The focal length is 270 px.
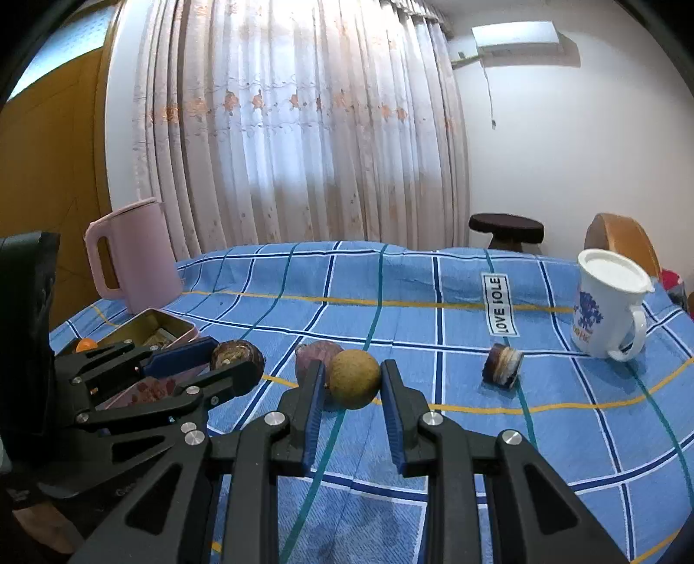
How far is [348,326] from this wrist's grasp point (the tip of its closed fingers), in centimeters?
18.6

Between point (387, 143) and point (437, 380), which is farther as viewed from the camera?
point (387, 143)

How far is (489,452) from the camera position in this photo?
0.201 ft

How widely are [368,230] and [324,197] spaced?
1.170 ft

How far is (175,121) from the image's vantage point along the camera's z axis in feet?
2.399

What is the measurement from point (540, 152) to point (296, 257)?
236.1cm

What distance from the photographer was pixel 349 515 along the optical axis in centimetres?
12.2

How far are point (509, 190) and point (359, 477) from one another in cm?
251.6

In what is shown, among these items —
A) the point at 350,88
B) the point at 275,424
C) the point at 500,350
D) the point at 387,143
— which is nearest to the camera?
the point at 275,424

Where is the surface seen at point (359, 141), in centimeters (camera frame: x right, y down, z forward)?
(5.4, -90.3, 133.7)

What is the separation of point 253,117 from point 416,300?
116.9 cm

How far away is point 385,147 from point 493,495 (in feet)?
5.726

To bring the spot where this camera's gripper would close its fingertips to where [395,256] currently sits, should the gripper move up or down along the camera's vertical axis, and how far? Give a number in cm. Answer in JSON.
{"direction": "up", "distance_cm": 9.6}

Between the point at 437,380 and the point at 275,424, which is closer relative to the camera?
the point at 275,424

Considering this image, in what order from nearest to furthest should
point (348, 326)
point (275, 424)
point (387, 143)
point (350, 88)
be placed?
point (275, 424)
point (348, 326)
point (350, 88)
point (387, 143)

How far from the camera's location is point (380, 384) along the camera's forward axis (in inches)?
4.31

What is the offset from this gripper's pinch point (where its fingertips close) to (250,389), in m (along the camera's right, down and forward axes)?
(-0.061, 0.018, 0.018)

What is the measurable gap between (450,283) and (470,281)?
2.8 cm

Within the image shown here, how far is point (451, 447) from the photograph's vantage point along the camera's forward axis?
2.39 inches

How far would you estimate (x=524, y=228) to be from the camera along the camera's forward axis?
5.041ft

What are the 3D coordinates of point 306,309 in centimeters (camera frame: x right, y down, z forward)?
(-6.0, 1.5, 36.2)

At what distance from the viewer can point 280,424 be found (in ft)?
0.238

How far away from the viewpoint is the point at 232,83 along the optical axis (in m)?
0.815

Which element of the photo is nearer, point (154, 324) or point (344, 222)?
point (154, 324)

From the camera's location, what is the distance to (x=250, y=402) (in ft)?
0.700

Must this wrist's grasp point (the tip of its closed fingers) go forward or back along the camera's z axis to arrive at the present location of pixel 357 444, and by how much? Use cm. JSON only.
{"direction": "forward", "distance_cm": 4.3}

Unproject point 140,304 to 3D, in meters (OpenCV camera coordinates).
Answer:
(-0.413, 0.011, 0.406)
